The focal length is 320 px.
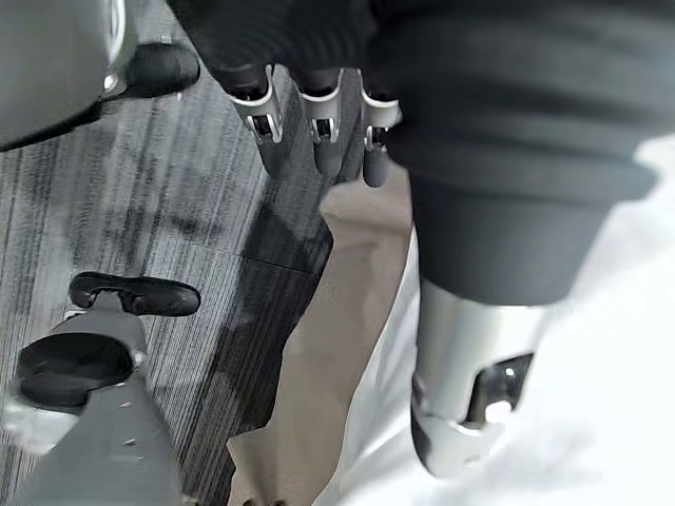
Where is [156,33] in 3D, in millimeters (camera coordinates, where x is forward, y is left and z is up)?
(516, 306, 370)

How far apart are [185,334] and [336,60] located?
2.337 feet

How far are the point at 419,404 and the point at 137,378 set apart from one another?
336 mm

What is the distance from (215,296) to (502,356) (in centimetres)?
67.7

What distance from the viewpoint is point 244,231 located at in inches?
25.49

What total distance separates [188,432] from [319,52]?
2.832ft

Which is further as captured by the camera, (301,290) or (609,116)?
(301,290)

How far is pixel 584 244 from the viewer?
56 mm

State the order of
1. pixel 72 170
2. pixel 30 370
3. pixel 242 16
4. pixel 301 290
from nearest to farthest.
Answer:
pixel 242 16 < pixel 30 370 < pixel 72 170 < pixel 301 290

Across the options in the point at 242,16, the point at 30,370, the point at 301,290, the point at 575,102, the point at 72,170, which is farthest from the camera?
the point at 301,290

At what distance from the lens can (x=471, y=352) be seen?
2.58 inches

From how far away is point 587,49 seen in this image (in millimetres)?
42

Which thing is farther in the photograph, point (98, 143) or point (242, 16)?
point (98, 143)

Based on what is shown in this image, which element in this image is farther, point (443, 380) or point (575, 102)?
point (443, 380)

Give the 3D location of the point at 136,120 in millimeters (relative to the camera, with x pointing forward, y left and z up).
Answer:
(543, 355, 241)

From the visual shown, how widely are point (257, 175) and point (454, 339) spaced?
0.62m

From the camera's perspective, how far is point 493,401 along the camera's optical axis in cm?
7.0

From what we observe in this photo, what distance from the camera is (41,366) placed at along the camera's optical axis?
288 mm

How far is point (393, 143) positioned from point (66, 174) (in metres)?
0.67

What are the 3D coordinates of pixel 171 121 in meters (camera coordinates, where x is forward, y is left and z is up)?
(0.560, 0.305, 0.246)

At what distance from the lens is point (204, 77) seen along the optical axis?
1.822 ft

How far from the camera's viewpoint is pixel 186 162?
0.58 m

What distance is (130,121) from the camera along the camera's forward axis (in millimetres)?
541
